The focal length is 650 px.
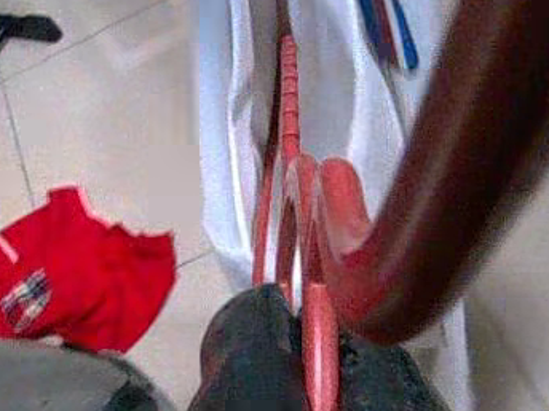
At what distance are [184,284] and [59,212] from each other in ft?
0.864

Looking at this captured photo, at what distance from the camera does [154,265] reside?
36.28 inches

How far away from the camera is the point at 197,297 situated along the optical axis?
88.3 cm

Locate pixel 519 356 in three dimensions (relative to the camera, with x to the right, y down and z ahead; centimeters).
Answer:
(28.4, 17.6, 75.1)

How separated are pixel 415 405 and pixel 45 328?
0.946 meters

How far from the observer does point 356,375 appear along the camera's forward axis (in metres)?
0.067

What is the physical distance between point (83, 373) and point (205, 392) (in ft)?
1.504

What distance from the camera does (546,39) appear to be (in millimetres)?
45

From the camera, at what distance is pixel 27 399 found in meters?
0.414

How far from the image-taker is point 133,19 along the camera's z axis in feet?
3.852

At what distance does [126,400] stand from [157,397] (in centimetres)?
4.5

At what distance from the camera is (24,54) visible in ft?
4.021

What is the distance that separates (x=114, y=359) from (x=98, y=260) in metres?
0.416

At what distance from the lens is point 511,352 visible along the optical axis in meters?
0.754

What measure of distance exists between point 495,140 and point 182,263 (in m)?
0.879

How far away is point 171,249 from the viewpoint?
92.5 cm

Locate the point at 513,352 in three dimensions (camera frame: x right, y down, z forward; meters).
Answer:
(0.278, 0.173, 0.754)

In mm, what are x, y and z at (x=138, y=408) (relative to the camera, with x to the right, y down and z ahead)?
(-113, 168, 518)
